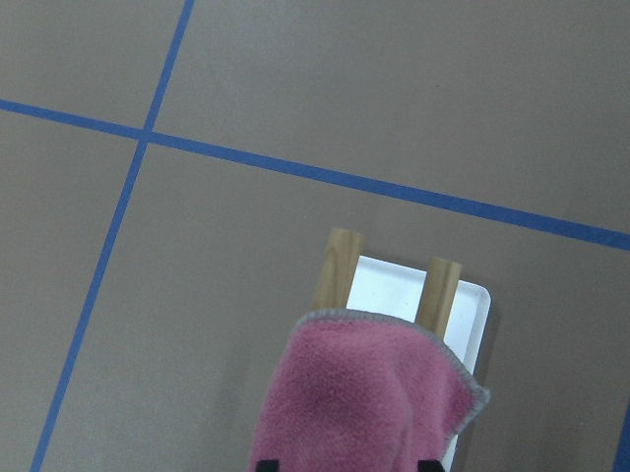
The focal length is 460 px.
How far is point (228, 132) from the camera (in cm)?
38.1
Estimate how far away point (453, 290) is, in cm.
20.9
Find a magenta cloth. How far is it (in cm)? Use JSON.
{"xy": [370, 395], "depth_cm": 16.6}
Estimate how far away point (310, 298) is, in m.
0.337
